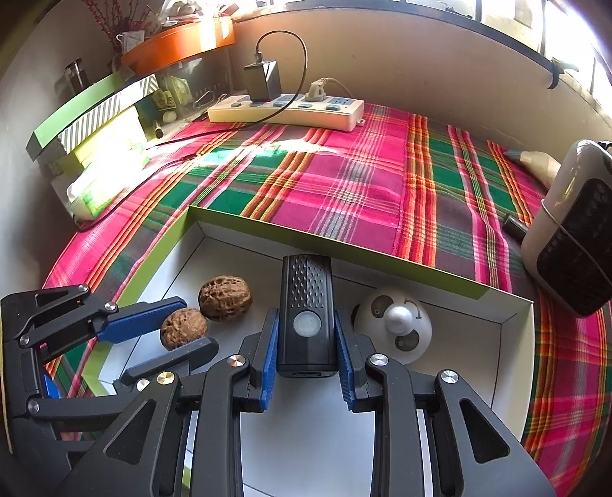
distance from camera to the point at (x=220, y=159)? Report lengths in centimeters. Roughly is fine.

26 centimeters

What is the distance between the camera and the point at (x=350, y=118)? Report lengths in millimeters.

258 millimeters

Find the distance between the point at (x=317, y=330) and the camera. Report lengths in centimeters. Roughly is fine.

10 centimeters

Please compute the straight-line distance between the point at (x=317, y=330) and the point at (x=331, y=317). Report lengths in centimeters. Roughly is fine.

1 centimeter

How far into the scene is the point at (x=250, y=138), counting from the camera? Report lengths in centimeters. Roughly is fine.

28 centimeters

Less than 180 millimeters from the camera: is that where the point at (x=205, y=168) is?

no

